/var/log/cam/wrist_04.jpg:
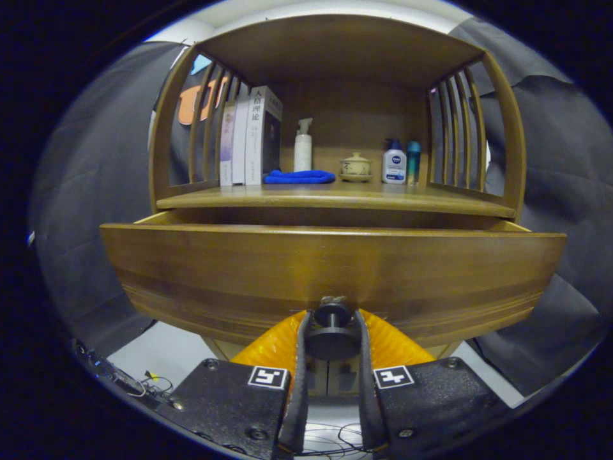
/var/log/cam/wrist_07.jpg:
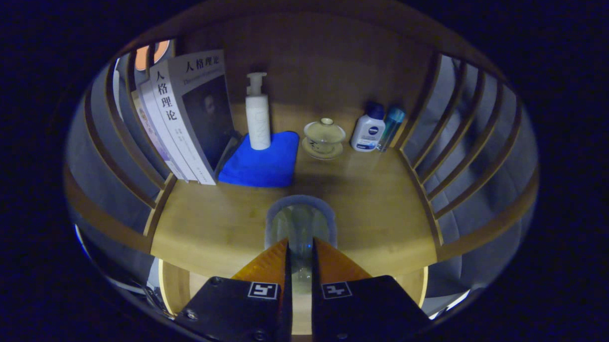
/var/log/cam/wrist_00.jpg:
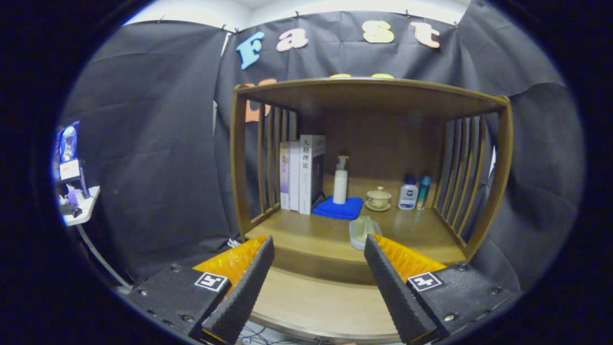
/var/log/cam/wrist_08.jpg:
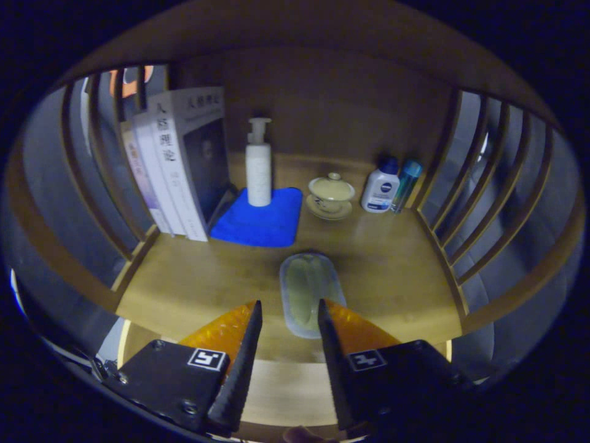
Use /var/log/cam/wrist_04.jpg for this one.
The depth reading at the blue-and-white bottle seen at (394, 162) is 46.7 centimeters.
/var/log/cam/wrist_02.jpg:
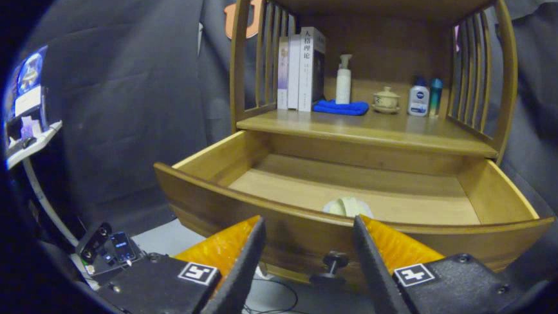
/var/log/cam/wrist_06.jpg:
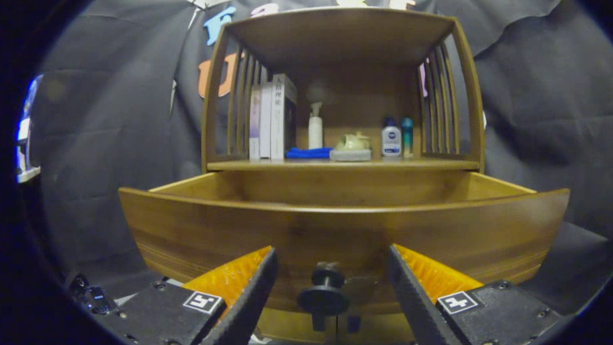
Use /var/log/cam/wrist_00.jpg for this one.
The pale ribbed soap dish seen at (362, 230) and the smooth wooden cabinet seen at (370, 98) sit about 33.5 centimeters from each other.
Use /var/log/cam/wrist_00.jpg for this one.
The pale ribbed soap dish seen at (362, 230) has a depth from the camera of 37.1 centimeters.
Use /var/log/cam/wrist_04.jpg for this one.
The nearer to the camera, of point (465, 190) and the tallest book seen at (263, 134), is point (465, 190).
